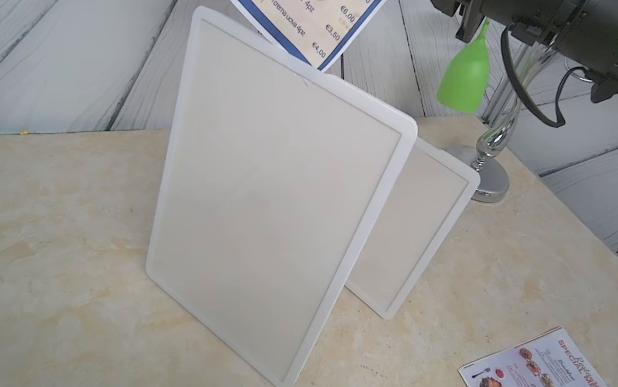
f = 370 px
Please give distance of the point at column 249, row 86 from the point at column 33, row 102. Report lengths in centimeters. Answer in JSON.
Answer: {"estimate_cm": 41.9}
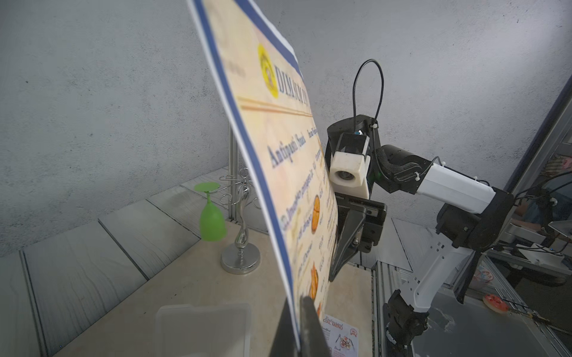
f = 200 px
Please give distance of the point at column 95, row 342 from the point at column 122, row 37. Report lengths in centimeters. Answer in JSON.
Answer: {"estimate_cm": 65.9}
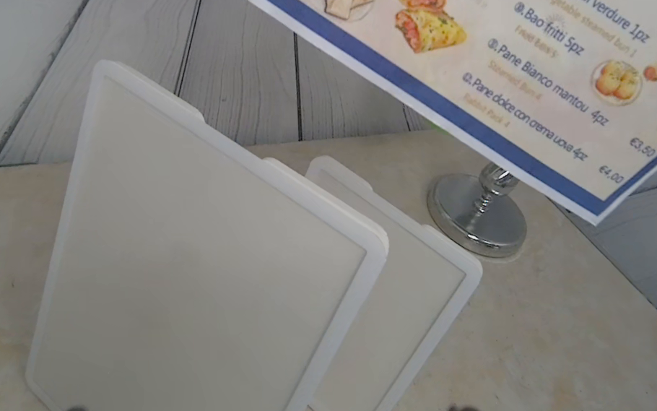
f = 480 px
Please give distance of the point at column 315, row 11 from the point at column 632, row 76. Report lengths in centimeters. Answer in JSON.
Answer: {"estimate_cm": 14.7}
